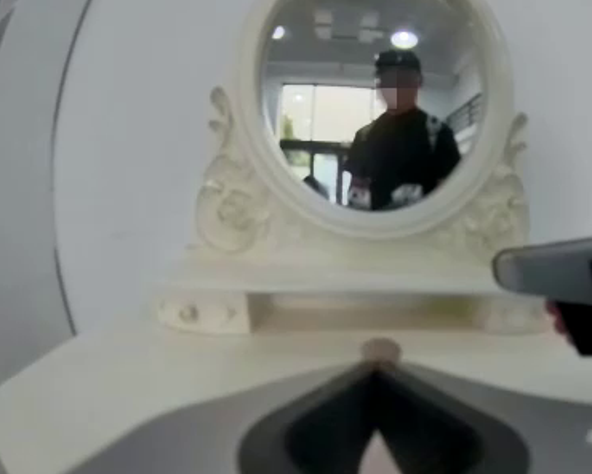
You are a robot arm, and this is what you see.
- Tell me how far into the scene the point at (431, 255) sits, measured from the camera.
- 384 mm.
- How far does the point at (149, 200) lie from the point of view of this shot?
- 544 mm.
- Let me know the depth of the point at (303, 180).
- 430 mm.
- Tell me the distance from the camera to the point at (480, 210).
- 348 mm.
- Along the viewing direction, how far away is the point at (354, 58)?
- 402 mm.
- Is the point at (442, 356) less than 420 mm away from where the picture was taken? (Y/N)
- Y.
